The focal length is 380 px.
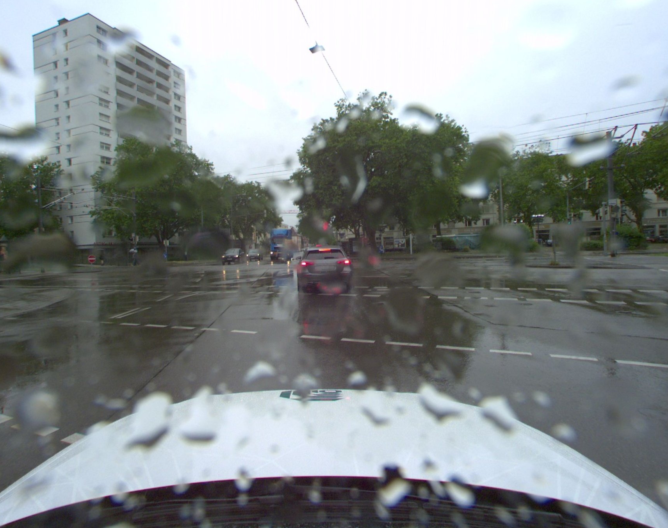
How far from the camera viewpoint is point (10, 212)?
191 feet

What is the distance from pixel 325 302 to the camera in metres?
11.2

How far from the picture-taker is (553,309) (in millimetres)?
8225

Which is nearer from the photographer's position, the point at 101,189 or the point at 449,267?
the point at 449,267

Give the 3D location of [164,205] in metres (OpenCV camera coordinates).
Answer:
(-27.61, -9.41, 59.01)

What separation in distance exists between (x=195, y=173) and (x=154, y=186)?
390 inches

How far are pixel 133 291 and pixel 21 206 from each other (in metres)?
37.2

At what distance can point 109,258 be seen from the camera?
29.4 metres

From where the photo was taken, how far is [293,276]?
439 inches

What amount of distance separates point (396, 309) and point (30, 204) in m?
78.0

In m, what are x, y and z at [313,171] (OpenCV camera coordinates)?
(-2.78, -11.43, 46.64)

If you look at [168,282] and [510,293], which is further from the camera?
[168,282]

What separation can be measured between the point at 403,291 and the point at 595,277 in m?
6.88

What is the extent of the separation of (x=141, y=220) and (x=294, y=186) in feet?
91.7

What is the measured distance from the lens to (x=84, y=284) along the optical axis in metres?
28.5

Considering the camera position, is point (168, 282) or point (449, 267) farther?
point (168, 282)

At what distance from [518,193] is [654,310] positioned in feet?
196

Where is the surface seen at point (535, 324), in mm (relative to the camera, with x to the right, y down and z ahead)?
(3466, 1025, 6936)

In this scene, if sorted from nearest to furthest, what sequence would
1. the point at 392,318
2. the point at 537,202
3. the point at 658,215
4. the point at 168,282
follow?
the point at 392,318 < the point at 168,282 < the point at 537,202 < the point at 658,215

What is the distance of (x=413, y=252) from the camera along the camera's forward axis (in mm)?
48517

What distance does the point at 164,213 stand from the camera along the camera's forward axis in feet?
213

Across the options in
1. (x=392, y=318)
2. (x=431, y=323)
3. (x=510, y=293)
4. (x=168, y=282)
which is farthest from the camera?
(x=168, y=282)

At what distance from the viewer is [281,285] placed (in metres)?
11.1
